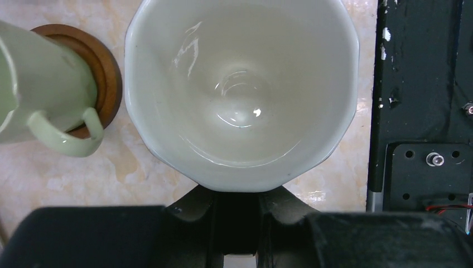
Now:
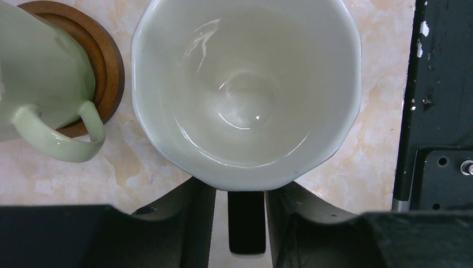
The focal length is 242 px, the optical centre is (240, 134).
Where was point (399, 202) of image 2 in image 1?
[373, 194]
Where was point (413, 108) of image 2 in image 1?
[381, 106]
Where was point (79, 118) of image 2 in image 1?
[83, 122]
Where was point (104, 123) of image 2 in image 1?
[105, 126]
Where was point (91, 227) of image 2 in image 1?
on the gripper
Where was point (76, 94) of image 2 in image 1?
[79, 101]
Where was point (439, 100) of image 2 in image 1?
[405, 98]
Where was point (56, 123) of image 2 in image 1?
[64, 127]
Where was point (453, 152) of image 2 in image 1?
[419, 145]
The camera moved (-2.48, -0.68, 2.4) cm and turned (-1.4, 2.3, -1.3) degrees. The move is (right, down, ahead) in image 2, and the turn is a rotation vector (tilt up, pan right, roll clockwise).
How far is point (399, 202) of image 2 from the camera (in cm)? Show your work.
In image 1: (373, 194)
Lens distortion: small
Without the rotation = (373, 194) rotated by (1.4, -2.3, 1.3) degrees = (359, 189)
Shift in x = 359 − 399 = -40 px
Pixels from centre = 359 − 240 = 119 px
Depth = (focal length × move right − pixels from centre × move ahead) / shift = (242 × (-2.48) − 119 × 2.4) / (-40) = (-600.16 − 285.6) / (-40) = -885.76 / (-40) = 22.1 cm
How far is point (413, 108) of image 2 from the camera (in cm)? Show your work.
In image 1: (381, 106)
Lens distortion: small
Without the rotation = (381, 106) rotated by (1.4, -2.3, 1.3) degrees = (369, 104)
Shift in x = 369 − 413 = -44 px
Pixels from centre = 369 − 240 = 129 px
Depth = (focal length × move right − pixels from centre × move ahead) / shift = (242 × (-2.48) − 129 × 2.4) / (-44) = (-600.16 − 309.6) / (-44) = -909.76 / (-44) = 20.7 cm
